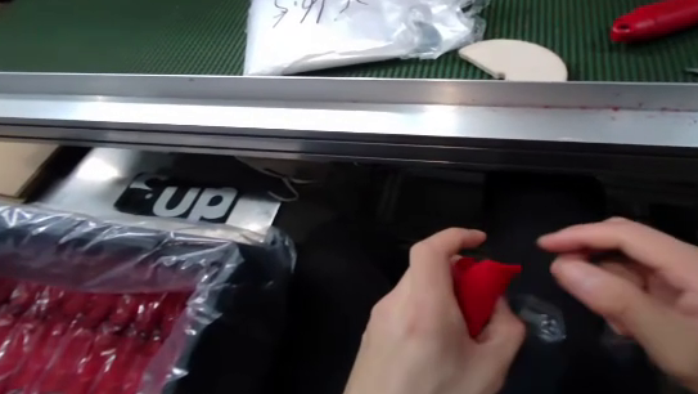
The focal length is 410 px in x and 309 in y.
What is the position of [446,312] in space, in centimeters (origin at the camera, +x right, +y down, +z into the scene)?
(4.7, 7.0, 20.2)

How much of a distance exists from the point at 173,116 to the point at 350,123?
0.165 metres

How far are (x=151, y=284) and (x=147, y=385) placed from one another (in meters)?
0.098

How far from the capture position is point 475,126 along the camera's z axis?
0.978 ft

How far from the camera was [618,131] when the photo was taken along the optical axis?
0.852 ft

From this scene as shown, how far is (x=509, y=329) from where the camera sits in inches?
8.63

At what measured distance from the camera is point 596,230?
19.0cm

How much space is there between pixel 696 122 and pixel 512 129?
0.416 ft

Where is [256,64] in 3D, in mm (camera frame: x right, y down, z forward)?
(-83, -160, 369)

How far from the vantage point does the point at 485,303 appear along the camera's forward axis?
0.217 metres

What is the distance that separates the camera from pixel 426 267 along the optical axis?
210 mm

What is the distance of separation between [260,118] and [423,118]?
141 mm

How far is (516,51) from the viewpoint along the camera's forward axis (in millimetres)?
294

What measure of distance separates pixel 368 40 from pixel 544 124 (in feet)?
0.595

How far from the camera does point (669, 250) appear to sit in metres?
0.165

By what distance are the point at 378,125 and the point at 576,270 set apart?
202 mm

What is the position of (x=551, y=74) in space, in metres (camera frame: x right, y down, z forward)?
(0.157, -0.125, 0.282)

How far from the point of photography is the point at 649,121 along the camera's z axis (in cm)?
25.2
